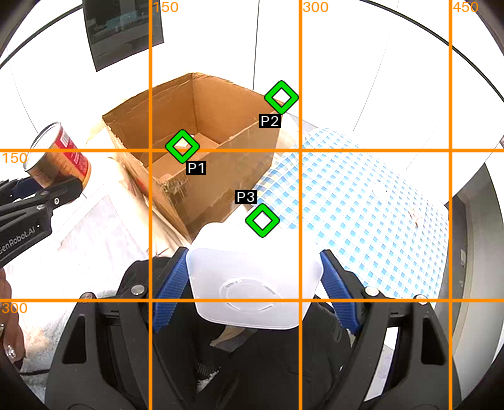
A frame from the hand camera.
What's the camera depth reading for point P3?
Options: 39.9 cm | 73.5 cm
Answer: 39.9 cm
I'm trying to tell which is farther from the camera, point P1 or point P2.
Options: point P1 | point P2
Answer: point P2
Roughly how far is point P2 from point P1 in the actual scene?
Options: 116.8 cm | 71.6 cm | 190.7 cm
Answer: 116.8 cm
